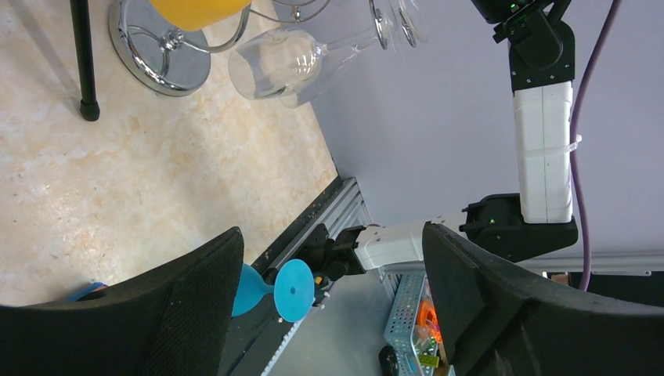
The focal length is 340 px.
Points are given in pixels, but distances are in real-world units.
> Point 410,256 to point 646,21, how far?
21.9 in
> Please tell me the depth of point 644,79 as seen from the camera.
23.3 in
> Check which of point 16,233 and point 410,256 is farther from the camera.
Point 410,256
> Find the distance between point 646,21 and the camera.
22.1 in
